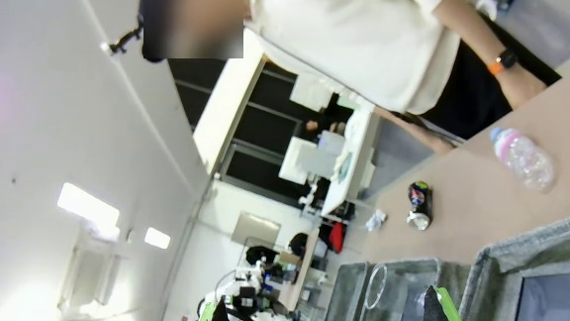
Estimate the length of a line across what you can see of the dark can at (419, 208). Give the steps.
True span ≈ 11.2 cm
Endpoints: (419, 181), (419, 229)
Span in pixels = 229 - 181 = 48 px
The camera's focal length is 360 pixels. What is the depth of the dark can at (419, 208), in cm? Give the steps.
Depth = focal length * true span / span in pixels = 360 * 11.2 / 48 = 84.0 cm
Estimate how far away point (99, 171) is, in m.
2.549
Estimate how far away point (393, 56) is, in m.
0.692
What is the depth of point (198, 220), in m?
6.169
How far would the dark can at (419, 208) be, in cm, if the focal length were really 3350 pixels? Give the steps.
Depth = focal length * true span / span in pixels = 3350 * 11.2 / 48 = 781.7 cm
